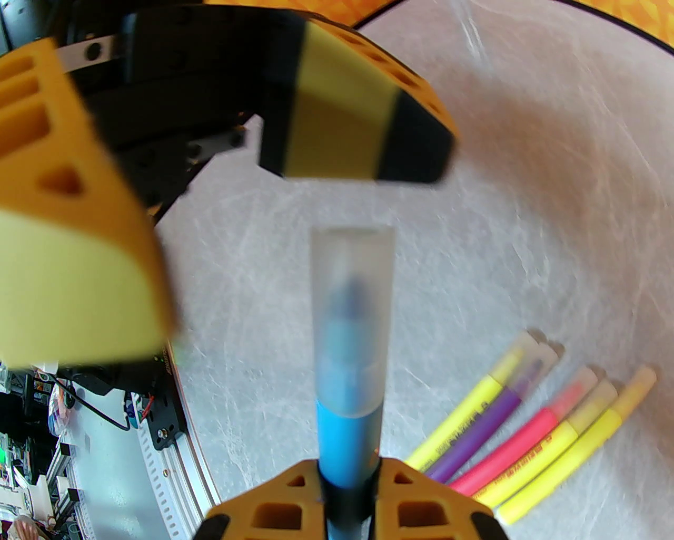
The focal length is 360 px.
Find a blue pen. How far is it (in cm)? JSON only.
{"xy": [352, 261], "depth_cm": 6.1}
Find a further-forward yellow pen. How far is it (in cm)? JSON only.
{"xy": [520, 473], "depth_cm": 16.7}
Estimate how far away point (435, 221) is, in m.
0.270
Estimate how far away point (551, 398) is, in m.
0.184
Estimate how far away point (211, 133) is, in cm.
11.4
